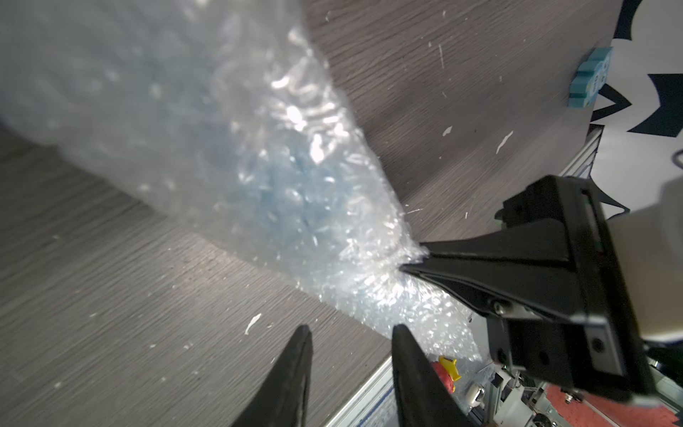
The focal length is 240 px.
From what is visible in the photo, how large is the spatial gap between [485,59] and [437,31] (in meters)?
0.069

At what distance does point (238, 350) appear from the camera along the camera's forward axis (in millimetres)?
164

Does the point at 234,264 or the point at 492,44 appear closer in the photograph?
the point at 234,264

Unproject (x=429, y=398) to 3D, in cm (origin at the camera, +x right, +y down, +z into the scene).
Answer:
(2.1, 4.6, 6.1)

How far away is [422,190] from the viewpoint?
21.9cm

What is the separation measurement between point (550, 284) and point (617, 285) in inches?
1.28

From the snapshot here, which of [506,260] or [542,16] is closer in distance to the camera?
[506,260]

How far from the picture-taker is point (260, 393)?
0.210 feet

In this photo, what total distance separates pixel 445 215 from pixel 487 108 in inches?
4.15

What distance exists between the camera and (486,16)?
7.46 inches

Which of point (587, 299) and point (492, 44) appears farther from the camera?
point (492, 44)

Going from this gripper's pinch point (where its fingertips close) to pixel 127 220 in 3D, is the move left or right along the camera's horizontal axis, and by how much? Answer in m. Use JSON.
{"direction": "left", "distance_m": 0.098}

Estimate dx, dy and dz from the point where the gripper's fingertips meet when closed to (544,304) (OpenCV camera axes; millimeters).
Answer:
(87, -10, 9)

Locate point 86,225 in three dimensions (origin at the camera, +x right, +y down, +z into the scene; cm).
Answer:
(-10.8, 0.7, 9.9)

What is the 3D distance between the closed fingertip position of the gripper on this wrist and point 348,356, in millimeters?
175

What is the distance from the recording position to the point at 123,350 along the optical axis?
123mm

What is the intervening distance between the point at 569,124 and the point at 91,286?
1.836 ft

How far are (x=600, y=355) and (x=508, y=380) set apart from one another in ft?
2.908

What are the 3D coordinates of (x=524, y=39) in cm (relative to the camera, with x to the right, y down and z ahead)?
(17.2, -15.2, 23.0)

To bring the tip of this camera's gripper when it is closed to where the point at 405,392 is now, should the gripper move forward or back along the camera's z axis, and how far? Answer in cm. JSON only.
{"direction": "back", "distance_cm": 2.1}

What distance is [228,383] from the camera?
0.169 m

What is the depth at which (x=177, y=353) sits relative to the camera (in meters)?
0.140

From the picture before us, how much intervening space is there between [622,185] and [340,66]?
27.55 inches

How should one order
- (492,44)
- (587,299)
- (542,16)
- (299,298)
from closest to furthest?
(587,299) → (299,298) → (492,44) → (542,16)

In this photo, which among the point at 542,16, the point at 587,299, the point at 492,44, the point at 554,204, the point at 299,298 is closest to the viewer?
the point at 587,299

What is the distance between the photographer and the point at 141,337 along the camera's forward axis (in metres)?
0.126

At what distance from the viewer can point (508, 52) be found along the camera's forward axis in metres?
0.222
